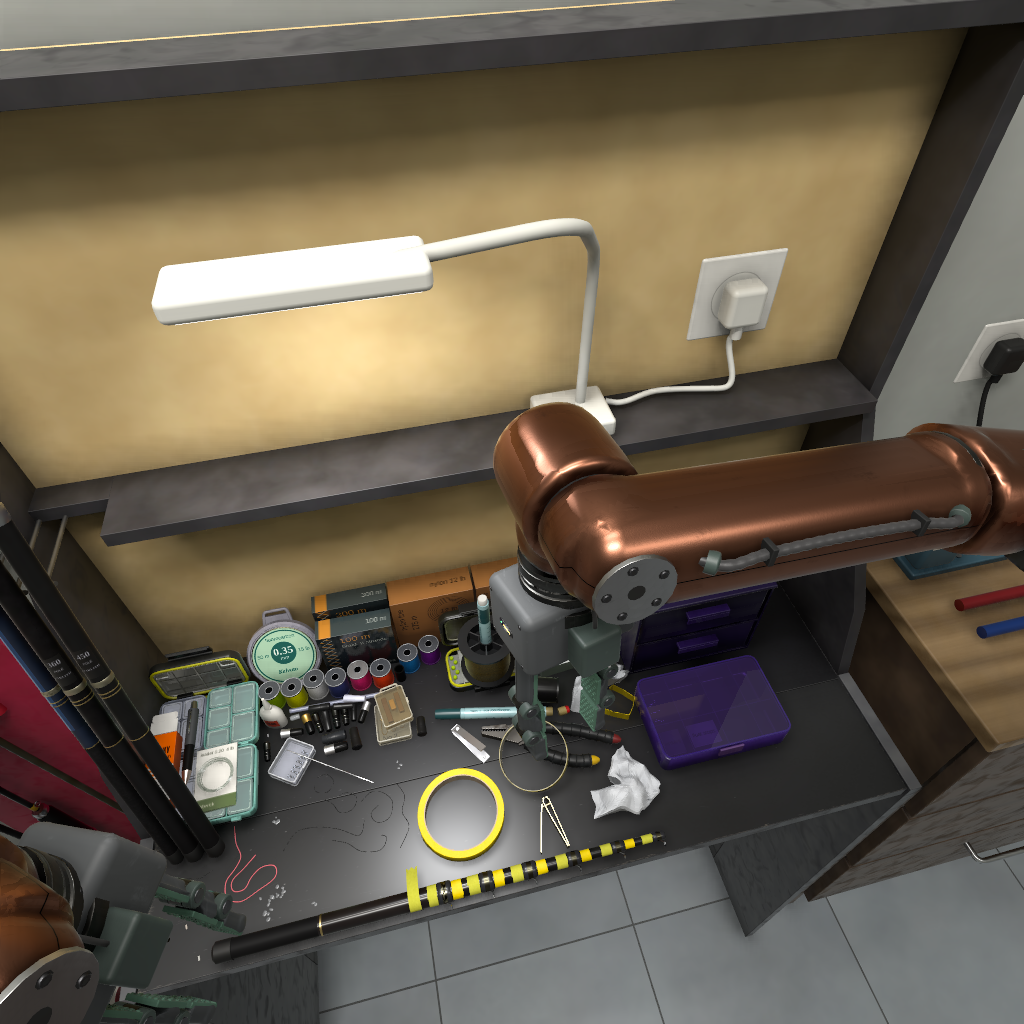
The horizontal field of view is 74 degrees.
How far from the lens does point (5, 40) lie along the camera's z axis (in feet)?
1.350

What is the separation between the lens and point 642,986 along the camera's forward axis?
1233 mm

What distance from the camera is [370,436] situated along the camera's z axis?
64.5cm

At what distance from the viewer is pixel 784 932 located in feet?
4.222

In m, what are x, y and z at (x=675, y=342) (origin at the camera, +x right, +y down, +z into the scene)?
(0.159, -0.165, 0.654)

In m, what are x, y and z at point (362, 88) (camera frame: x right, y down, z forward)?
(-0.098, -0.278, 0.442)

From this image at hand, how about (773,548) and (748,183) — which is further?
(748,183)

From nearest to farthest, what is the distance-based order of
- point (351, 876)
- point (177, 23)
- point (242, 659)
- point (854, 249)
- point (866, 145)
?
point (177, 23), point (866, 145), point (854, 249), point (351, 876), point (242, 659)

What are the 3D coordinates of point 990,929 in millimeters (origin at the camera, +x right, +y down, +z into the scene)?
(913, 797, 1284)

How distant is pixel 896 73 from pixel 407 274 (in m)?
0.432

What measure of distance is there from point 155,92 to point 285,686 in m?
0.615

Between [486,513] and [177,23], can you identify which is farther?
[486,513]

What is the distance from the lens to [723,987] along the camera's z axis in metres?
1.230

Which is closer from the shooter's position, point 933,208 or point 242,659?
point 933,208

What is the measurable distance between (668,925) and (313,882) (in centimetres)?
90.2

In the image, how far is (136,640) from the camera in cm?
75.3

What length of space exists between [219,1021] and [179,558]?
0.552 metres

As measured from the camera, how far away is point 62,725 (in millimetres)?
883

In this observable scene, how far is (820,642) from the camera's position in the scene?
33.42 inches

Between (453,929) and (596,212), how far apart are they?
1.306 meters

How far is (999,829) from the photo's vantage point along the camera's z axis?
1132 mm

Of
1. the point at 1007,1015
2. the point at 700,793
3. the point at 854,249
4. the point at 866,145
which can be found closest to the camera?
the point at 866,145

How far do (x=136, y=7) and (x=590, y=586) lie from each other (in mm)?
447
